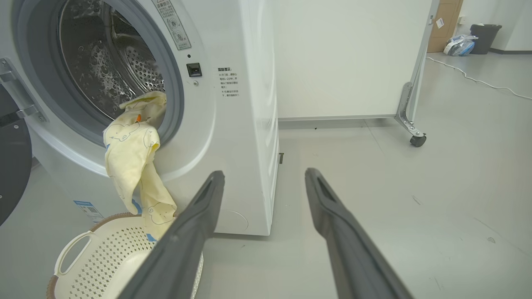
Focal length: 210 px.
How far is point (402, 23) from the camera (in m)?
0.786
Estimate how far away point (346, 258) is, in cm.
6.2
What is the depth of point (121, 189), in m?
0.449
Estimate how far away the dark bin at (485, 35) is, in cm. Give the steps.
Real span ≈ 25.4 cm
Opposite edges: (485, 53), (486, 24)
Apparent span = √((486 - 485)² + (53 - 24)²) = 29 px
Depth = focal length · real span / apparent span = 210 · 25.4 / 29 = 183.9 cm
